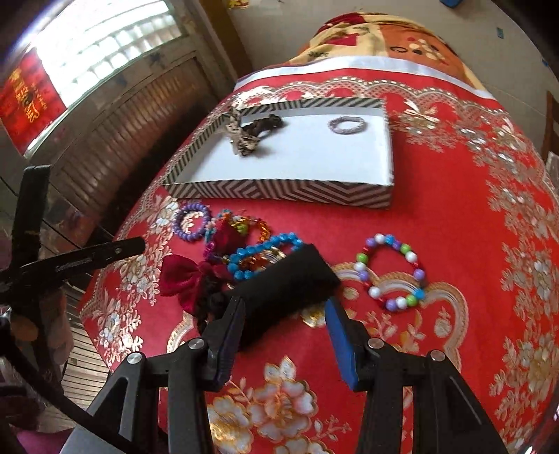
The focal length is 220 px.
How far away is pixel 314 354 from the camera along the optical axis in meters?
0.163

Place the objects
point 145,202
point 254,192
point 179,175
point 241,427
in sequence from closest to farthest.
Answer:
point 241,427 → point 254,192 → point 179,175 → point 145,202

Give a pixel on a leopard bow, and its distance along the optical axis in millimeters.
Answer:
(241, 138), 333 millimeters

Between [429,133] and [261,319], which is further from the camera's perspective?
[429,133]

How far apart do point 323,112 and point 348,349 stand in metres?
0.390

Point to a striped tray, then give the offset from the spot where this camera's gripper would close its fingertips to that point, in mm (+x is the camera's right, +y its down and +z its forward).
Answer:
(279,190), offset (-3, -101, 105)

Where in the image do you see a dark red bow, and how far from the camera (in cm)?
(188, 279), 21.4 cm

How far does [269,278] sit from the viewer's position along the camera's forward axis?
182mm

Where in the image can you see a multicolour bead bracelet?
(391, 272)

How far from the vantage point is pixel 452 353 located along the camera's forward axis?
0.122 m

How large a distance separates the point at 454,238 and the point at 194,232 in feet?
1.035

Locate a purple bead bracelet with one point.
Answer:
(192, 219)

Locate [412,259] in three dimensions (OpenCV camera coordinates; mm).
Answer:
(117, 10, 168)

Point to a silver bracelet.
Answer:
(347, 124)

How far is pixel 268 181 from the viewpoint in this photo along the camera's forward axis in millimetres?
225

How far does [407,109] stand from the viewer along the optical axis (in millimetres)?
296

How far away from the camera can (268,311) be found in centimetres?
17.1

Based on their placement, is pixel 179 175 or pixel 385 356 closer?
pixel 385 356

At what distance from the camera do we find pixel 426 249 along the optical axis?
0.575 feet

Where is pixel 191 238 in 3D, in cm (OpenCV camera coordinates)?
(-11.7, -1.3, 26.5)

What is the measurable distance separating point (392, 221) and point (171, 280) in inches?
9.65

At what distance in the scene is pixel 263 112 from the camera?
37.1 centimetres

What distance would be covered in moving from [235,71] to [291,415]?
39.71 inches
